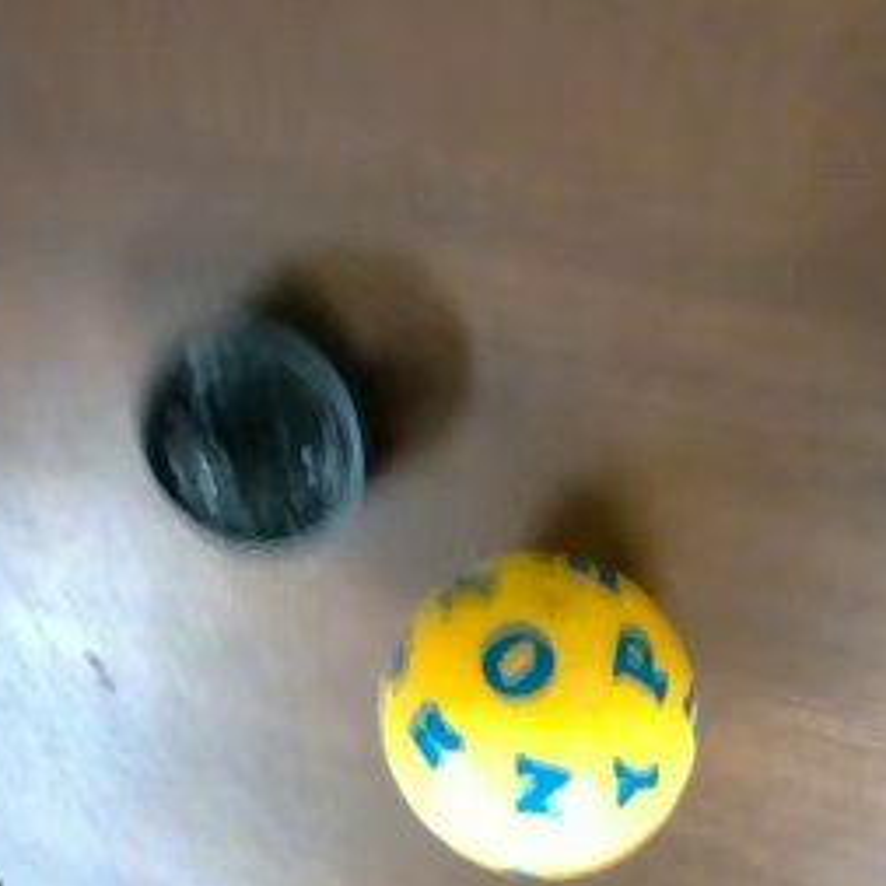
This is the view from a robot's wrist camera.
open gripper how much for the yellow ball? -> About 0.062 m, judging by the image.
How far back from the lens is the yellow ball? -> Its depth is about 0.208 m.
